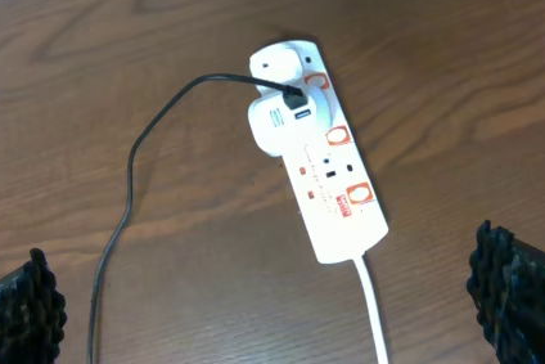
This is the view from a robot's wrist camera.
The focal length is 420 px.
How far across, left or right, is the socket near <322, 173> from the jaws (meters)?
Right: 0.061m
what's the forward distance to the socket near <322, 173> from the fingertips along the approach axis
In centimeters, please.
24.5cm
